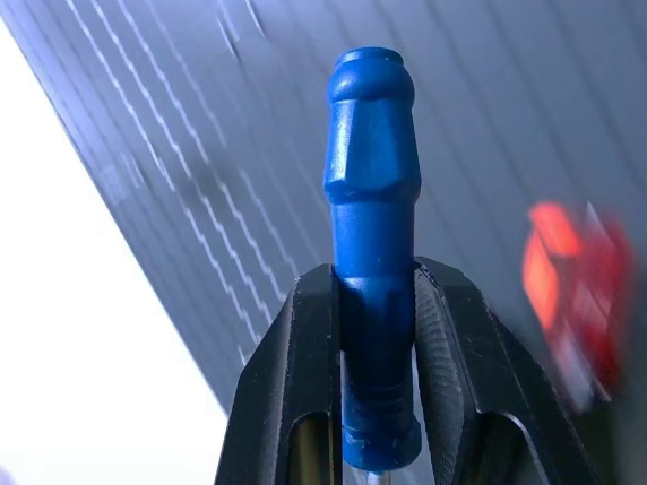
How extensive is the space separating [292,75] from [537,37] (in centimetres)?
15.9

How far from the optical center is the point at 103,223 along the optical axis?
1.634 ft

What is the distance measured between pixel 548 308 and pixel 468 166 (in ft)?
0.31

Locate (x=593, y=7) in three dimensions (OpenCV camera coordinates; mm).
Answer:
(132, -115, 211)

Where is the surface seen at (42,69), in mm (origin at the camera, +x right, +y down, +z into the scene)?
(-303, -187, 477)

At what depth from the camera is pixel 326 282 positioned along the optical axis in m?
0.09

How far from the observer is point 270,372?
0.221 feet

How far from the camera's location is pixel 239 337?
1.389 ft

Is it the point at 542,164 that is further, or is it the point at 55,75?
the point at 55,75

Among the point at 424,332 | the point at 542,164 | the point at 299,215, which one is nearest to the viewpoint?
the point at 424,332

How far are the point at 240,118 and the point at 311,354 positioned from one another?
0.31m

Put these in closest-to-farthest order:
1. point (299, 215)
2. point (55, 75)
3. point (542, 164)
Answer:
point (542, 164) < point (299, 215) < point (55, 75)

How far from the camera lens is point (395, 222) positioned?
9.1 centimetres

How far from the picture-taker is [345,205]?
0.304 feet

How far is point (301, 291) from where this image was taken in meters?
0.09

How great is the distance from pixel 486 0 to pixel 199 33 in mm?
218

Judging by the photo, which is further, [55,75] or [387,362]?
[55,75]

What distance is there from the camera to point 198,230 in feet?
1.35

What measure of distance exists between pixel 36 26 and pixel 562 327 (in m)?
0.55

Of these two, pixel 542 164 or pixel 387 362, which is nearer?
pixel 387 362

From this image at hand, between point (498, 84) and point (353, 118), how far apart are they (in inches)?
7.39

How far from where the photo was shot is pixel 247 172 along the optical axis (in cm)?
36.0

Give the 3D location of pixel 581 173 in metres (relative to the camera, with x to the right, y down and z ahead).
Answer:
(0.138, -0.037, 0.234)
